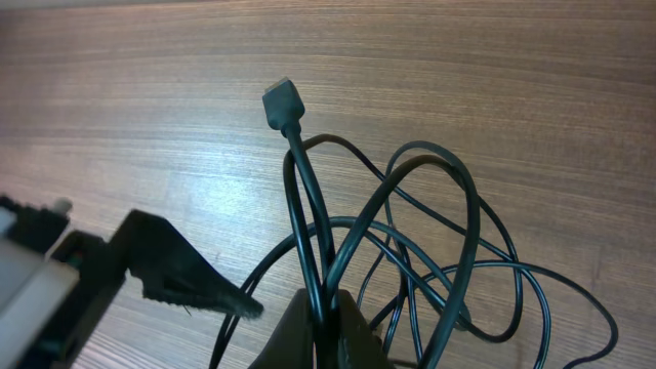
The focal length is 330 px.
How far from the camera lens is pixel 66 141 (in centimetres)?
52.9

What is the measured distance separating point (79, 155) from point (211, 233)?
0.283m

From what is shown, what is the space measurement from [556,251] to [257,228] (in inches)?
12.14

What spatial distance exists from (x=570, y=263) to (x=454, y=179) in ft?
0.414

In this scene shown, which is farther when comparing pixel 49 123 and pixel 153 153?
pixel 49 123

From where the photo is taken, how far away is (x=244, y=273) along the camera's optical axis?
1.264 feet

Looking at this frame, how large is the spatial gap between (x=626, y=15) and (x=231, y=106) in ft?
1.516

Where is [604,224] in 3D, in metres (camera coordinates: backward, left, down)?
(-0.301, -0.256, 0.038)

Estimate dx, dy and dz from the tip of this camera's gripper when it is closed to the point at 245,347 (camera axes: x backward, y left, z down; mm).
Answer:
(-267, 86, 145)

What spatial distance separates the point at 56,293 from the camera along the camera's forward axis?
0.438 ft

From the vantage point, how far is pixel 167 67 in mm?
509

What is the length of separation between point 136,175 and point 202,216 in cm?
13.2

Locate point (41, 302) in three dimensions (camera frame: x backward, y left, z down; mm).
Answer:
(-129, 111, 47)

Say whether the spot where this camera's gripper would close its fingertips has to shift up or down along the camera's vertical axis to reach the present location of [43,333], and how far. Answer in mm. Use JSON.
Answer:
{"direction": "down", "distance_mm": 23}

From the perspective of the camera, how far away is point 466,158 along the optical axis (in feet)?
1.150

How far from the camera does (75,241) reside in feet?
0.499

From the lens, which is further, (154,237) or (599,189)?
(599,189)

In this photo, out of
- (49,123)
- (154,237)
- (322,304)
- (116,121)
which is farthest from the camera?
(49,123)

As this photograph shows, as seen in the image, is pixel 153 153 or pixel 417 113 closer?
pixel 417 113

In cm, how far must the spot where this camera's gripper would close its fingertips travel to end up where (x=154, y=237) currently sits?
11.3

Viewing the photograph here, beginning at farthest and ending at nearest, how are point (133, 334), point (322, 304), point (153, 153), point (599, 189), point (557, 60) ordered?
point (153, 153), point (133, 334), point (557, 60), point (599, 189), point (322, 304)

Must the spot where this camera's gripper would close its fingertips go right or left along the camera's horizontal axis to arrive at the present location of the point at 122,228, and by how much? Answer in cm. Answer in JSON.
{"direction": "left", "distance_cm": 9.9}

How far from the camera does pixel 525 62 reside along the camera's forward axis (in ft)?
1.183

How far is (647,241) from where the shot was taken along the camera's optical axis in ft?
0.951

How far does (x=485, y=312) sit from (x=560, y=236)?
0.100 metres

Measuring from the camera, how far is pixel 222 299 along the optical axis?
17.7 centimetres

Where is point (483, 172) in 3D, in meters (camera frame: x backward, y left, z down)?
(-0.342, -0.164, -0.011)
